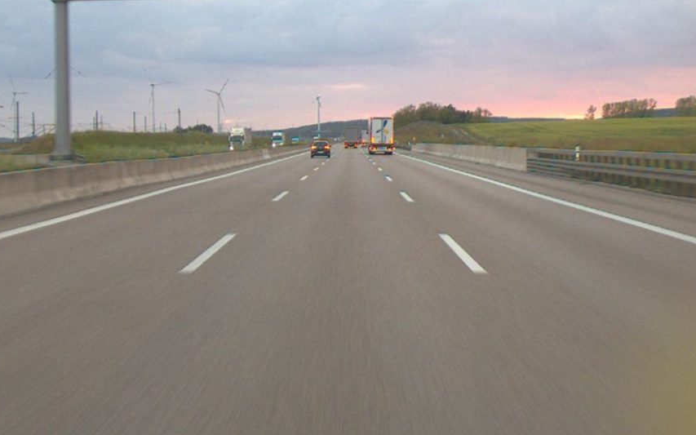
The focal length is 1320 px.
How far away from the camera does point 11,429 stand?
7596mm

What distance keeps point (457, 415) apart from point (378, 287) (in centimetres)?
708

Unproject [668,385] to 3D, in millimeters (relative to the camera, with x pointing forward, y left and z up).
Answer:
(8947, -2172, -1082)

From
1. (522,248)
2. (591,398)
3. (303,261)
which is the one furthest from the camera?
(522,248)

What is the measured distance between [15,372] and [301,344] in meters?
2.41

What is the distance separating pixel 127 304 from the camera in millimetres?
13605

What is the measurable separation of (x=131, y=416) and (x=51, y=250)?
12982 millimetres

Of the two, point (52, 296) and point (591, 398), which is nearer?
point (591, 398)

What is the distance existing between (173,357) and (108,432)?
2.62 metres

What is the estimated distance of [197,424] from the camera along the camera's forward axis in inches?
302

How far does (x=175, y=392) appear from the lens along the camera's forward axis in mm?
8638

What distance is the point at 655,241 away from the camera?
880 inches

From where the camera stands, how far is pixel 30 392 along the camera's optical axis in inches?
343

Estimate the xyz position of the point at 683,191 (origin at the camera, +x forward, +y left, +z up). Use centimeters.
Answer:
(3731, -956, 71)

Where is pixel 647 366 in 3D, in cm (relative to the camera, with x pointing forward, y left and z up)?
(972, -220, -104)

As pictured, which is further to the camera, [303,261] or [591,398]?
[303,261]

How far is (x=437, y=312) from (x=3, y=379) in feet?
16.0

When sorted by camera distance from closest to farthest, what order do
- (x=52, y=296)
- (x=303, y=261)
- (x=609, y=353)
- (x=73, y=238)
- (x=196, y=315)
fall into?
(x=609, y=353), (x=196, y=315), (x=52, y=296), (x=303, y=261), (x=73, y=238)

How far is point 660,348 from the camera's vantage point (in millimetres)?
10550

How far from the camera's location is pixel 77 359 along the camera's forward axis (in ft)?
33.2

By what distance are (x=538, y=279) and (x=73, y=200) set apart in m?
18.5

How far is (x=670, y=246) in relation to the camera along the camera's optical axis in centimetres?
2100

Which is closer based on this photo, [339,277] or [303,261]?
[339,277]
